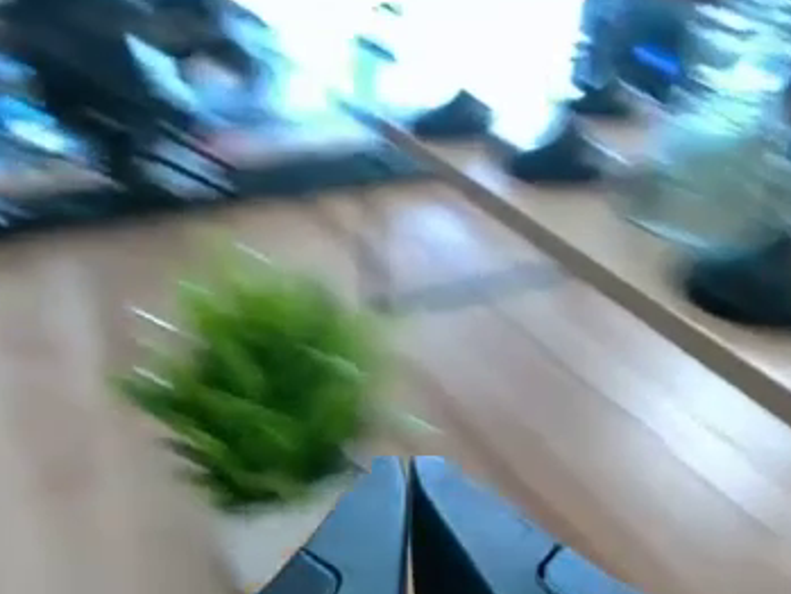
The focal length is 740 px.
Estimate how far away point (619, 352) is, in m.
0.523
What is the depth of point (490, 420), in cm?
45.8
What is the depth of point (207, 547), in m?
0.371
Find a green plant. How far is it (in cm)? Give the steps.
Location: (259, 388)
Edges: (179, 332), (348, 447)
Size in the image = √((348 - 179)² + (447 - 332)²) = 204 px
True size ≈ 8.3 cm
Depth = focal length × true size / size in the image = 740 × 8.3 / 204 = 30.1 cm
